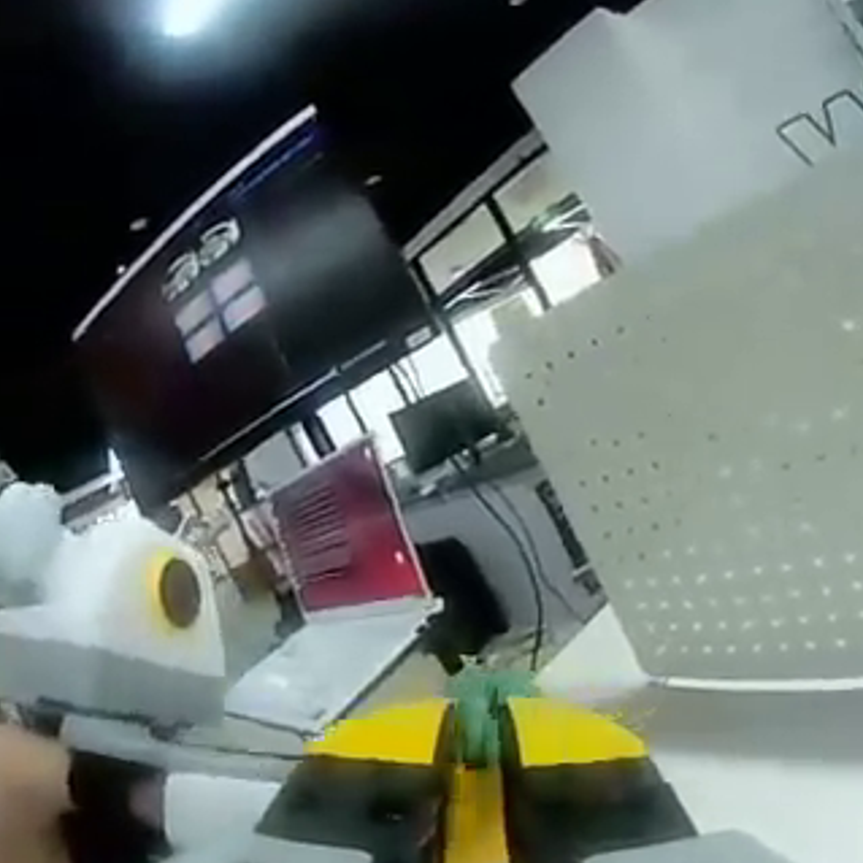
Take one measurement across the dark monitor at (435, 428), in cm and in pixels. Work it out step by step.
Real size: about 50.5 cm
Opposite edges: (403, 444), (488, 402)
Apparent size = sqrt((488 - 403)^2 + (444 - 402)^2) = 95 px
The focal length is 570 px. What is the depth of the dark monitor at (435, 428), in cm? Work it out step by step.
Depth = focal length * real size / apparent size = 570 * 50.5 / 95 = 303.0 cm
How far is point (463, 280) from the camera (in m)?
4.759
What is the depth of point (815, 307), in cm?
28.8
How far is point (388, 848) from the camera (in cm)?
5.5
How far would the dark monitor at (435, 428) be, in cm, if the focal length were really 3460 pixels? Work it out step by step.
Depth = focal length * real size / apparent size = 3460 * 50.5 / 95 = 1839.3 cm
